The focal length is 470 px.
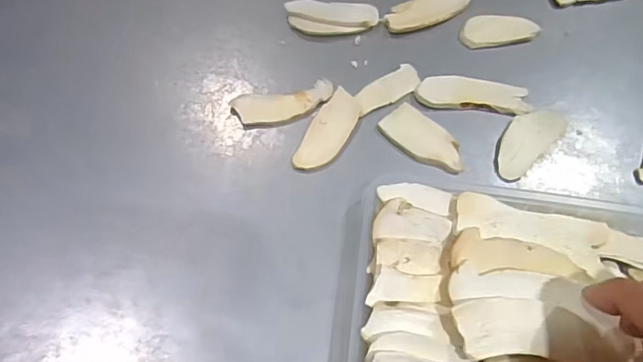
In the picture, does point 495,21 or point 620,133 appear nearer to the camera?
point 620,133

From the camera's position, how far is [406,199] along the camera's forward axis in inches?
9.93

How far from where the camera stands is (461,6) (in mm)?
334

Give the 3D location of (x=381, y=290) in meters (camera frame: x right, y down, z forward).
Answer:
(0.029, 0.054, 0.231)

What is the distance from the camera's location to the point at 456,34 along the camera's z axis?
0.33 metres

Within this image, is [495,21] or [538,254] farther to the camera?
[495,21]

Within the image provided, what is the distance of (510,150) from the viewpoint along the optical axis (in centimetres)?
28.7

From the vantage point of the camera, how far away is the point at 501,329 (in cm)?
21.7

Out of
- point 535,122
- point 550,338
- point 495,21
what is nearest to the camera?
point 550,338

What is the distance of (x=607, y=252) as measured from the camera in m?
0.25

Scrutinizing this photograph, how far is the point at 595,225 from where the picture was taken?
25.7 centimetres

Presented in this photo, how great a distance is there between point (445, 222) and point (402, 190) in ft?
0.09

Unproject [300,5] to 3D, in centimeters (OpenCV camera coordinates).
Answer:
(-1.5, -12.4, 33.0)

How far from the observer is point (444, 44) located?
326mm

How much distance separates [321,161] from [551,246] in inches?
5.27

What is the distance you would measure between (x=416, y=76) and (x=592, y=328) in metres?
0.18

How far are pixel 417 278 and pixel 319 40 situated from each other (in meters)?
0.18

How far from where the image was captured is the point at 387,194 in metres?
0.25

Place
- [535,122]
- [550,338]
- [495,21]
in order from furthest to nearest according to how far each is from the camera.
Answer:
[495,21] > [535,122] > [550,338]

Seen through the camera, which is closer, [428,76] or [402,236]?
[402,236]

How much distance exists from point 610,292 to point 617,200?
0.11m

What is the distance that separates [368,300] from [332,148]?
0.325 feet

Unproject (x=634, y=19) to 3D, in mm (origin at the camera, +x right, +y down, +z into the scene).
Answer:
(224, -116, 336)
